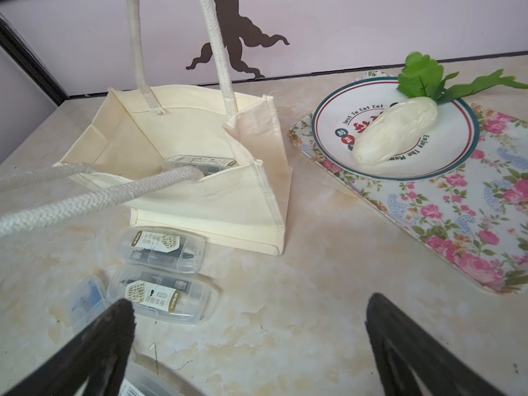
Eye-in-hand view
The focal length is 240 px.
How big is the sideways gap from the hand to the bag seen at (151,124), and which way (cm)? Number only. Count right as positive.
-14.3
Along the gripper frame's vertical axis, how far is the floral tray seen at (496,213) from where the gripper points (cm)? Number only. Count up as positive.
-6.1
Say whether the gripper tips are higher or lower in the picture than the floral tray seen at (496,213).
lower
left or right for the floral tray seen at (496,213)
right
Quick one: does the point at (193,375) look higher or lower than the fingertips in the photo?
lower
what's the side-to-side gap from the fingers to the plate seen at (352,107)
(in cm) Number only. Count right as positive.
+16.3
